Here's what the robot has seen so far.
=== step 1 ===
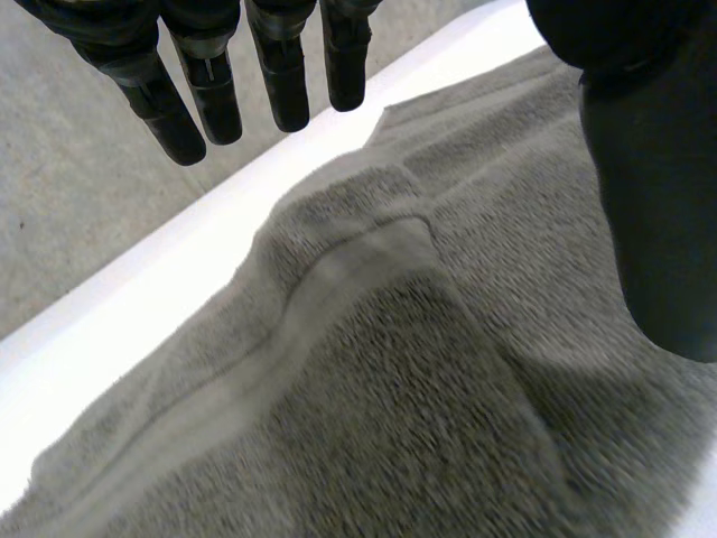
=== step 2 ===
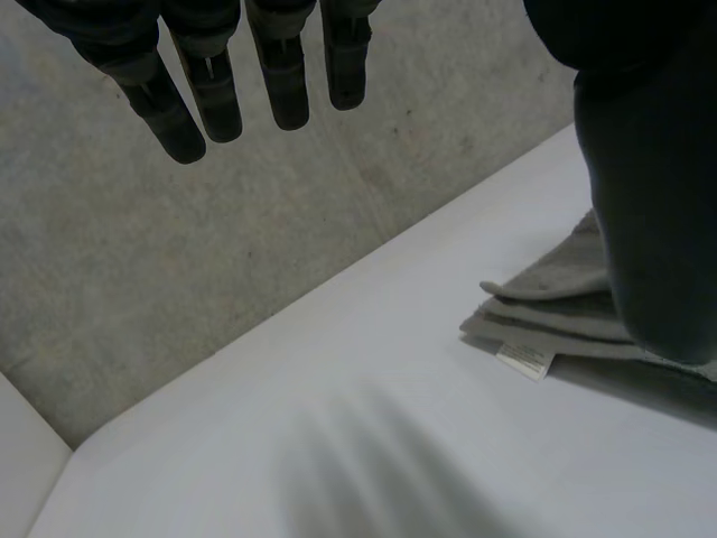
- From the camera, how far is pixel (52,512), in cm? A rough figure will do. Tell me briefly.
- Depth: 46 centimeters.
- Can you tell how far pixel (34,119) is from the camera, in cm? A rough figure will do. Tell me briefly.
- 56 centimeters, roughly.
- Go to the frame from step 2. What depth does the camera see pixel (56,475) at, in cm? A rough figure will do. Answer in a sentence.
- It's 54 centimeters away.
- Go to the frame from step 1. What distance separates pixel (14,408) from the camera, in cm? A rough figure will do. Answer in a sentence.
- Pixel (14,408) sits about 37 centimeters away.
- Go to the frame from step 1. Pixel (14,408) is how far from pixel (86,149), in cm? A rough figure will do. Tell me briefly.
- Around 35 centimeters.
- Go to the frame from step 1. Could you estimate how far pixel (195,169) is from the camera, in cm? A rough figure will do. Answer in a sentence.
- It's about 66 centimeters away.
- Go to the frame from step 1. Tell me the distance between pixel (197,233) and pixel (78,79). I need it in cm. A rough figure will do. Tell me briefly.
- About 26 centimeters, straight-line.
